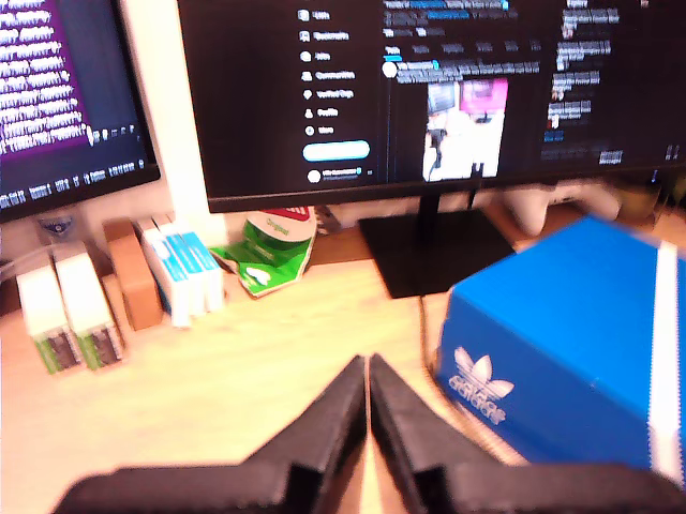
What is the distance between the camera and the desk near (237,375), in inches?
17.9 inches

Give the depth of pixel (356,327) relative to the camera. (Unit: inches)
20.2 inches

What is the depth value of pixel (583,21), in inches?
18.4 inches

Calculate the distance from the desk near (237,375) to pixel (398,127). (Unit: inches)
11.3 inches

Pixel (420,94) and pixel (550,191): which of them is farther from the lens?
pixel (550,191)

